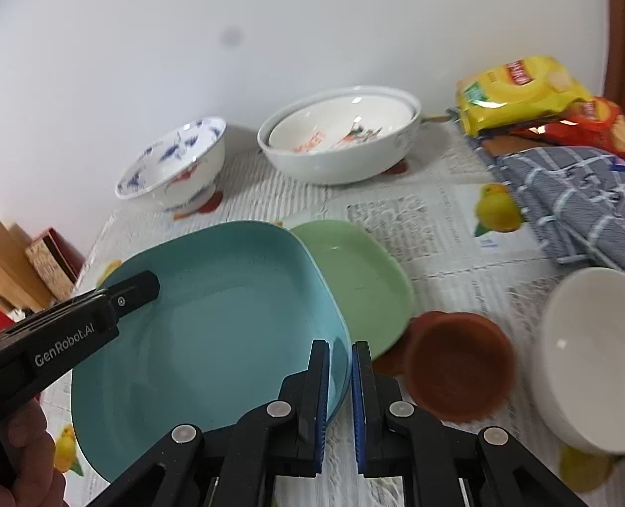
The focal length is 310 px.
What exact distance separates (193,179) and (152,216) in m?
0.143

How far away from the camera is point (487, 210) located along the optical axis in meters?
0.268

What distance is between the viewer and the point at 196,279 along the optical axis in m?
0.187

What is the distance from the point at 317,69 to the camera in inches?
15.41

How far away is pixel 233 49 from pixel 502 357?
48.2 cm

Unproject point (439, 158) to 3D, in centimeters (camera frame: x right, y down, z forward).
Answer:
(15.6, -12.2, 34.7)

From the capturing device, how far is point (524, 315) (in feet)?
0.632

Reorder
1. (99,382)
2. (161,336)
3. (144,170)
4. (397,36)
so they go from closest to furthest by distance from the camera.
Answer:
(99,382) → (161,336) → (397,36) → (144,170)

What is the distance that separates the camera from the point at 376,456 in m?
0.060

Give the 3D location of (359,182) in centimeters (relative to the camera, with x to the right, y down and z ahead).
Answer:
(5.3, -8.2, 34.4)

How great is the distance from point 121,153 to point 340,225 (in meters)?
0.467

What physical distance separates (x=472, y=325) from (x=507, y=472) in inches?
5.71

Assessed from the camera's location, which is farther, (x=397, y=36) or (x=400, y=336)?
(x=397, y=36)

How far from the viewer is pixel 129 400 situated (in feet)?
0.453

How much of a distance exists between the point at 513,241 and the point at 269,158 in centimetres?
26.5

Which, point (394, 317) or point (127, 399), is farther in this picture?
point (394, 317)

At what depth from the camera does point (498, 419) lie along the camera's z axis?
0.499 feet

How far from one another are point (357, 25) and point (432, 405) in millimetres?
452

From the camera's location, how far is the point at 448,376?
0.546 ft

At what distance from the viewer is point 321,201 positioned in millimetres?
339

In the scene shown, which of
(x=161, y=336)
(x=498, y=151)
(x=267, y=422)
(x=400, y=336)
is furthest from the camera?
(x=498, y=151)

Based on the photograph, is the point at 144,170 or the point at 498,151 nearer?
the point at 498,151

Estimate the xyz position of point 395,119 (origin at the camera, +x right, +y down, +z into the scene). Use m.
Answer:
(0.104, -0.176, 0.360)
